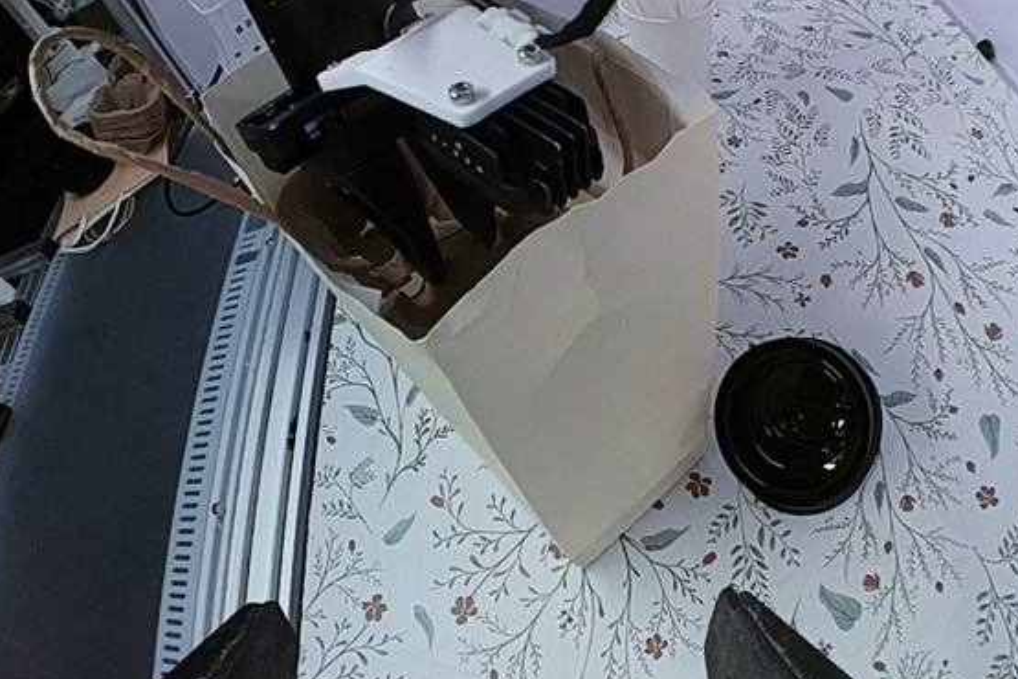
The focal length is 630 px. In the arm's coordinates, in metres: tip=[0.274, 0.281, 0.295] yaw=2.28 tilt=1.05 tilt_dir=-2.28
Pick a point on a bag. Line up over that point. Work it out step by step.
Bag: pixel (567, 364)
Where the gripper would land: (618, 665)
Error right in the picture: about 0.006 m, after correcting for the viewing angle (in raw pixels, the point is left of the landing spot)
Error up in the picture: about 0.094 m
Picture right, in the arm's axes = (cos(yaw), sin(yaw)) = (cos(2.28), sin(2.28)) = (-0.651, 0.759)
Picture up, in the arm's axes = (-sin(yaw), cos(yaw)) = (-0.759, -0.651)
Move = error right * picture right + error up * picture up = 0.006 * (-0.651, 0.759) + 0.094 * (-0.759, -0.651) = (-0.075, -0.057) m
New position = tip + move = (0.274, 0.281) + (-0.075, -0.057) = (0.199, 0.224) m
Length of the move = sqrt((-0.075)^2 + (-0.057)^2) = 0.094 m
Lined up already (within 0.02 m)? 0.094 >= 0.02, so no
